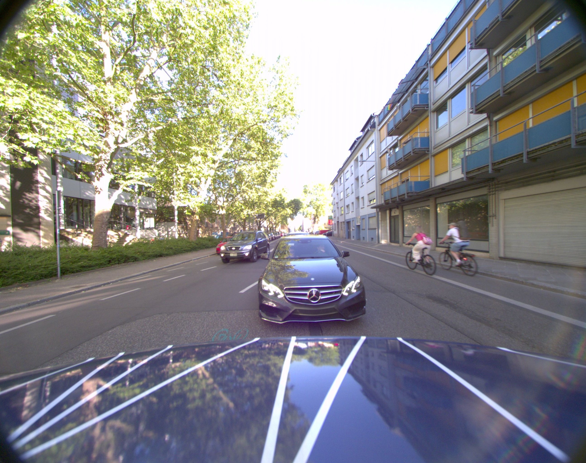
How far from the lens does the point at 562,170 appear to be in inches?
264

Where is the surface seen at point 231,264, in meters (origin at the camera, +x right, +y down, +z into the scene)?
(-3.46, 1.70, 11.32)

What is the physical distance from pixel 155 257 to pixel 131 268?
2.24 m

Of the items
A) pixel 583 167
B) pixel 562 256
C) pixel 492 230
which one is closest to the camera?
pixel 583 167

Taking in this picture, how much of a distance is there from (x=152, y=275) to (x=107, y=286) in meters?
2.26

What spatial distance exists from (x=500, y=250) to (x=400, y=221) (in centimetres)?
844

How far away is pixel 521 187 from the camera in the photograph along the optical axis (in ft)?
26.2

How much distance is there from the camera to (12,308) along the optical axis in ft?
16.9

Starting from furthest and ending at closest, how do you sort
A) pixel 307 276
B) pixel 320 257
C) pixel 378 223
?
pixel 378 223 > pixel 320 257 > pixel 307 276

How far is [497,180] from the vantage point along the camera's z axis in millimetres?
8786

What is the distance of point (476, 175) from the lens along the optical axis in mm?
8329

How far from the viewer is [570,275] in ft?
21.3

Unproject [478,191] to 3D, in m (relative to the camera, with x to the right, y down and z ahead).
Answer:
(8.79, -1.99, 9.79)

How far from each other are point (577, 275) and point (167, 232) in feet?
159

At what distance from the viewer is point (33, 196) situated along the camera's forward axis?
43.3 feet

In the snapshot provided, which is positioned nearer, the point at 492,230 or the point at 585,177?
the point at 585,177

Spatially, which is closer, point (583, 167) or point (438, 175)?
point (583, 167)

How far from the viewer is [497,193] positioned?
28.8ft

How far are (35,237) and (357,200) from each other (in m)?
31.2

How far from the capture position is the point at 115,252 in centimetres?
1025

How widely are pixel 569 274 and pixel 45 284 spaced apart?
1737 cm

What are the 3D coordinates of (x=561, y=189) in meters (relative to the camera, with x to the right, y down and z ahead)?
(8.80, -1.46, 6.77)

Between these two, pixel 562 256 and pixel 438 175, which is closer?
pixel 562 256
